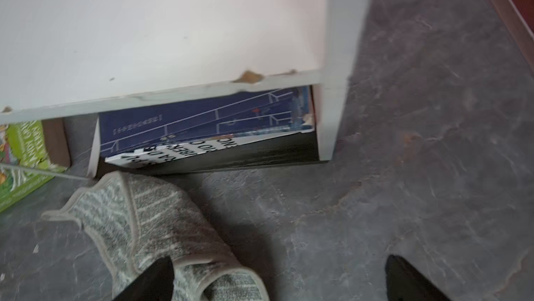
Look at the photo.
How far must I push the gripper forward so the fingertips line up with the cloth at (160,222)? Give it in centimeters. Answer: 10.6
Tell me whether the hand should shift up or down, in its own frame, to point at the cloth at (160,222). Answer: down
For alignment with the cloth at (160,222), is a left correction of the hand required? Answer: yes
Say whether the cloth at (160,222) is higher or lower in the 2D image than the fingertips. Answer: higher
